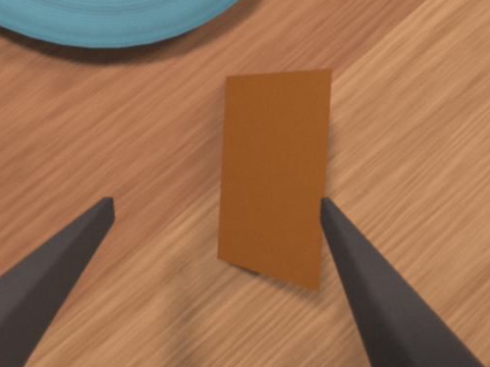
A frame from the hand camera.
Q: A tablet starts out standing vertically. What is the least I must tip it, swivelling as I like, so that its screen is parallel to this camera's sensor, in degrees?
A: 76
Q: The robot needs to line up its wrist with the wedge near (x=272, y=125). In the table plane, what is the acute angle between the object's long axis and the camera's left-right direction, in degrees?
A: 87
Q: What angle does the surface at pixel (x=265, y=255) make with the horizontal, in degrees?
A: 52
